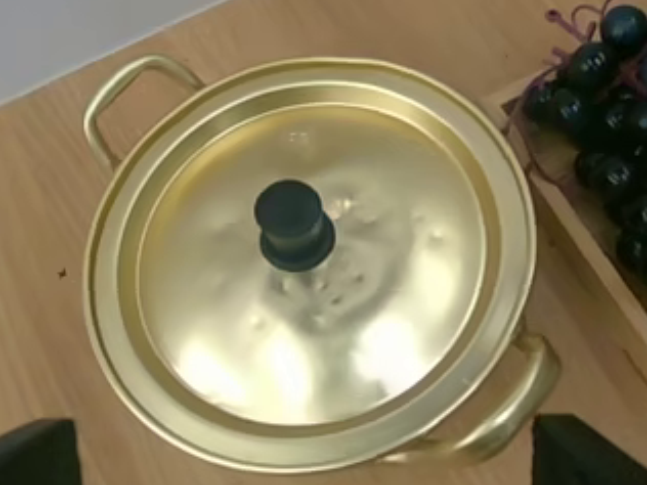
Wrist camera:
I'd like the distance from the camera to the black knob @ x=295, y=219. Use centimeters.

approx. 27.2 centimetres

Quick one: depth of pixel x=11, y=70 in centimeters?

approx. 43.6 centimetres

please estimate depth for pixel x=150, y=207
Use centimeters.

approx. 32.3 centimetres

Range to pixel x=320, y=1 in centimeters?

approx. 44.6 centimetres

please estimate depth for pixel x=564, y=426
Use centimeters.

approx. 11.1 centimetres

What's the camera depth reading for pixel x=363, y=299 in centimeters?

approx. 28.2 centimetres

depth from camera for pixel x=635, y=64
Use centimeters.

approx. 34.2 centimetres

